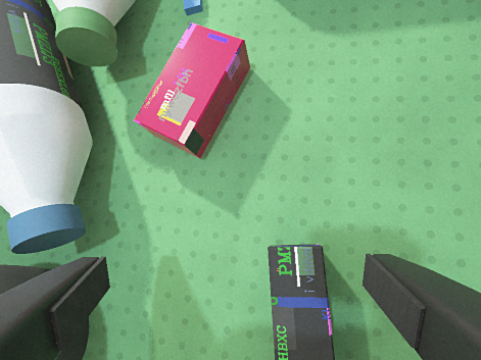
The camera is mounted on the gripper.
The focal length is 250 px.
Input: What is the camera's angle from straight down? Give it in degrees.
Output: 15
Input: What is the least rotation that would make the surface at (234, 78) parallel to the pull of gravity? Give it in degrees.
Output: 0
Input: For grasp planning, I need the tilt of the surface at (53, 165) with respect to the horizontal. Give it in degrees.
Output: 70
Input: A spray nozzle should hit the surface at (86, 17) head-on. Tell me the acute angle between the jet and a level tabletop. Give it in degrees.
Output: 52
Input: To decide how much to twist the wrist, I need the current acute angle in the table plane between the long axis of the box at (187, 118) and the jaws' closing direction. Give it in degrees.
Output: 61
